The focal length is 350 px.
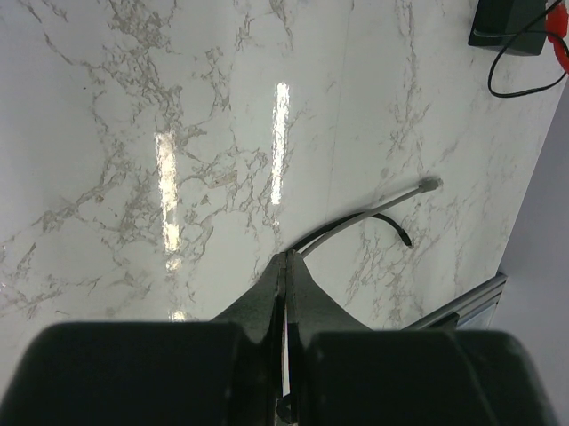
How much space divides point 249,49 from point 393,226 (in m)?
0.27

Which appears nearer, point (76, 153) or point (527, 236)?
point (76, 153)

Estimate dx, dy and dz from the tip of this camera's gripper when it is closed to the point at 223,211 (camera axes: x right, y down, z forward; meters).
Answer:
(-0.052, -0.021, 0.136)

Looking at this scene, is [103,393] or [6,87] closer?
[103,393]

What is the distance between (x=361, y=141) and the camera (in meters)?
0.35

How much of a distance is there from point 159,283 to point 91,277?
50mm

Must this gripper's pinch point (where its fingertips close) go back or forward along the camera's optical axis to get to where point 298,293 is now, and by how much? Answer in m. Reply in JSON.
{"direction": "back", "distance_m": 0.052}

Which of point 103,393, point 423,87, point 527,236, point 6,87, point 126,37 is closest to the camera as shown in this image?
point 103,393

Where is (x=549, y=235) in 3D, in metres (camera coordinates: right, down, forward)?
(0.530, 0.043, 0.701)

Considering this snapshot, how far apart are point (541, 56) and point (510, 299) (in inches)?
21.18

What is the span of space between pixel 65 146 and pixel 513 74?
53.8 cm

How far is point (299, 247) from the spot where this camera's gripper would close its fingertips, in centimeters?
19.8

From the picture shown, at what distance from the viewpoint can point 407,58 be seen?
342 millimetres

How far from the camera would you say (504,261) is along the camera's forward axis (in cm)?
78.6

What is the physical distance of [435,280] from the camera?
57.6 centimetres

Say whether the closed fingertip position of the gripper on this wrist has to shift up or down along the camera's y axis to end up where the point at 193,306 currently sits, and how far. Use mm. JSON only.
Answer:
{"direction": "down", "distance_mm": 62}

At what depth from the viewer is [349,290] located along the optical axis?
43.7 cm

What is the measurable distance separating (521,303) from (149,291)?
82.4 cm

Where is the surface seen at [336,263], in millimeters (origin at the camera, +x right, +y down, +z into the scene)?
(54, 56, 399)

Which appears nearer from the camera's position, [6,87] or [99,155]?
[6,87]

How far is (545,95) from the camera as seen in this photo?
1.832 feet

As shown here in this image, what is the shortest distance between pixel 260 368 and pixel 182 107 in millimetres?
221

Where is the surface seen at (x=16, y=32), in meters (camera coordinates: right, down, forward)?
(-0.138, -0.092, 0.175)

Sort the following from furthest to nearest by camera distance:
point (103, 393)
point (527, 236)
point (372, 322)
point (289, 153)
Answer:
point (527, 236)
point (372, 322)
point (289, 153)
point (103, 393)

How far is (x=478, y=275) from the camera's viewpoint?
27.01 inches

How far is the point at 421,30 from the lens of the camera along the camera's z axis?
0.34 m

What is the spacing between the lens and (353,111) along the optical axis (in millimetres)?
327
